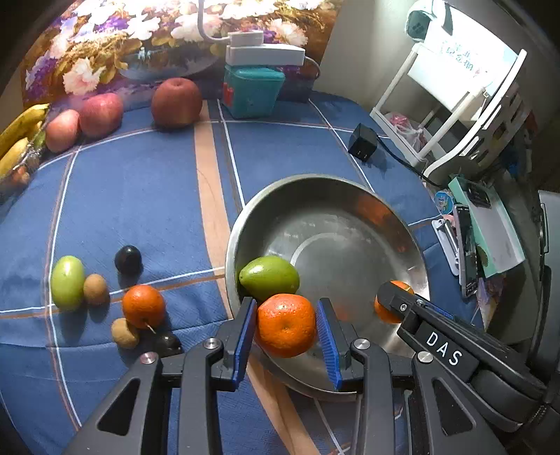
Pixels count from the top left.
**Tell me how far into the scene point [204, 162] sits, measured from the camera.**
Roughly 232 millimeters.

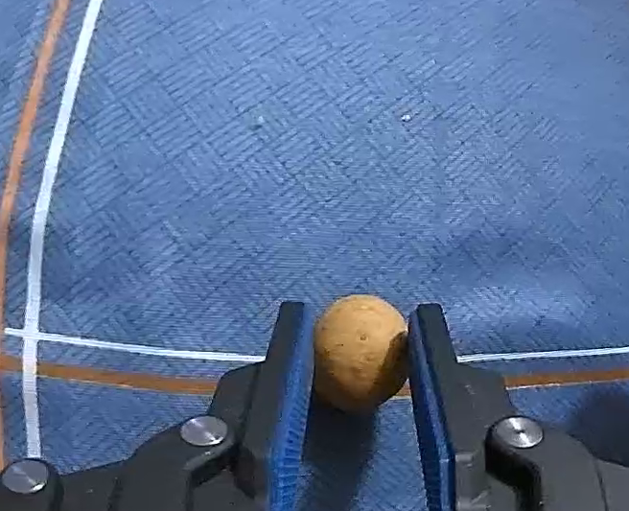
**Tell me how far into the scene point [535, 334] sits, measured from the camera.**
Roughly 160 millimeters.

